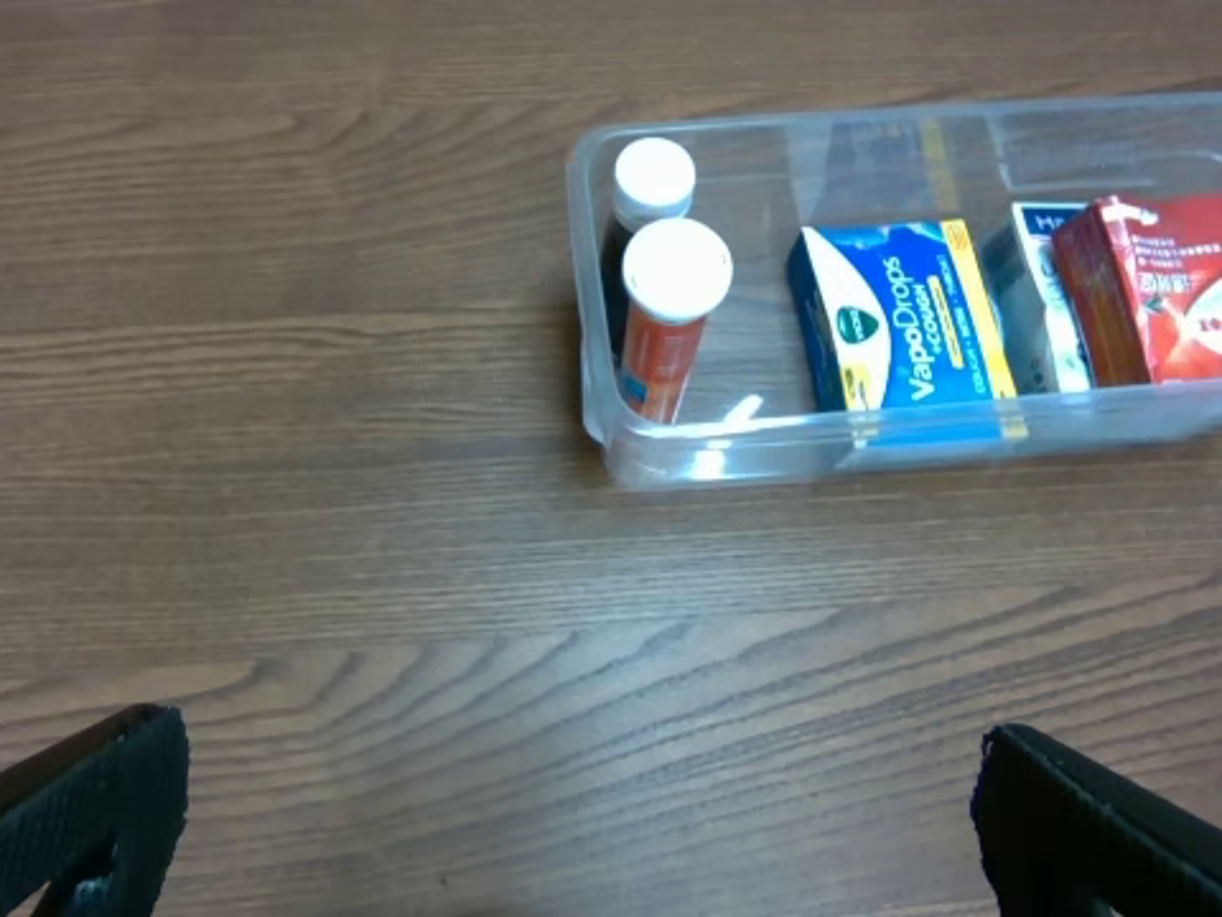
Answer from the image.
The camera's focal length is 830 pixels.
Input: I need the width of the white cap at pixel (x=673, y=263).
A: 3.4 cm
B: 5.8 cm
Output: A
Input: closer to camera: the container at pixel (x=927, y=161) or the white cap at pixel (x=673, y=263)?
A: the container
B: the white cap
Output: B
